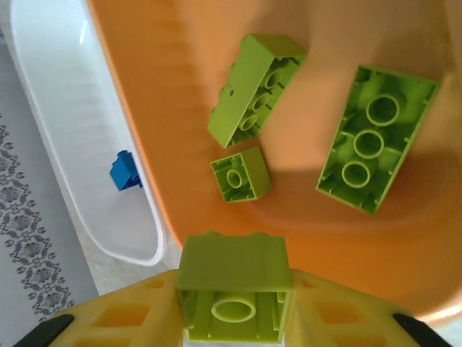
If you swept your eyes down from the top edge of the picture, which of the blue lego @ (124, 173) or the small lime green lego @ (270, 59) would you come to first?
the small lime green lego
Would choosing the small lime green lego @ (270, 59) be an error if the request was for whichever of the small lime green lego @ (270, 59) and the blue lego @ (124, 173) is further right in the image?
no
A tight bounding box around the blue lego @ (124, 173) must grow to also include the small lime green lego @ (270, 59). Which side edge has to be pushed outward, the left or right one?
right
